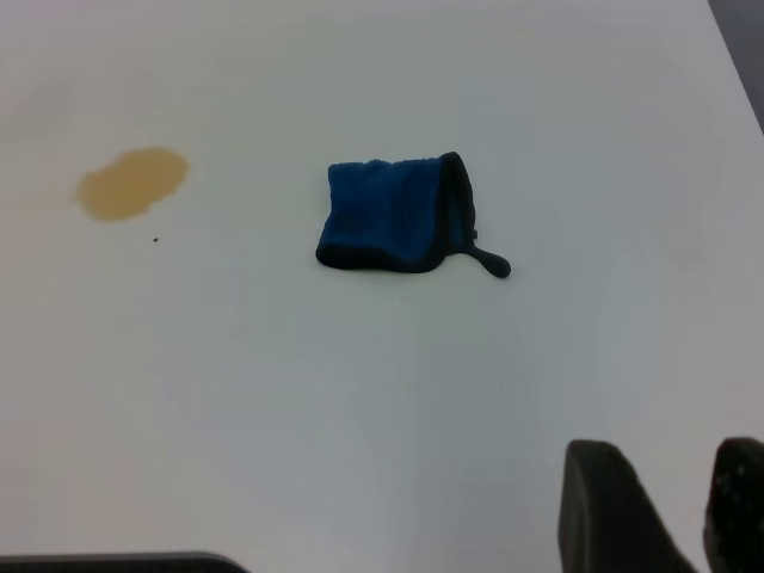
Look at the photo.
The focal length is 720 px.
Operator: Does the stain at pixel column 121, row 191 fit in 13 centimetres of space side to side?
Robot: Yes.
